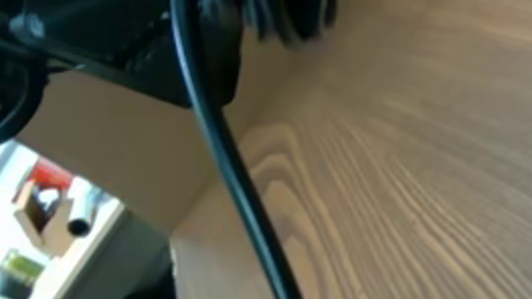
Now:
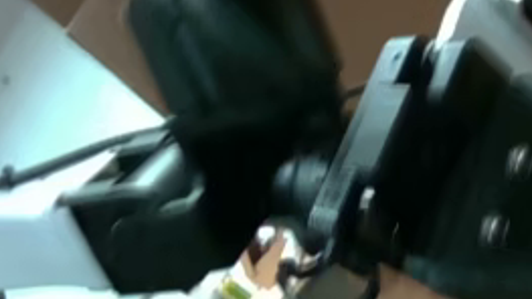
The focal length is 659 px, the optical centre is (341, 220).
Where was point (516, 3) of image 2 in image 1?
out of view
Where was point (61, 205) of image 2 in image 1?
out of view
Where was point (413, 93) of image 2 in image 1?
moved
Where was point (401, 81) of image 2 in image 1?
moved
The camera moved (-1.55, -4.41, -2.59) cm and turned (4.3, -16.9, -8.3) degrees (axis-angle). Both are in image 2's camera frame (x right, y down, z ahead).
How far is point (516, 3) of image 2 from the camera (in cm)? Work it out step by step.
In image 1: out of view, so can't triangulate
Depth: about 19.7 cm
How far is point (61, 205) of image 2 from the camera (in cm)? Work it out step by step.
In image 1: out of view, so can't triangulate
Depth: about 29.1 cm
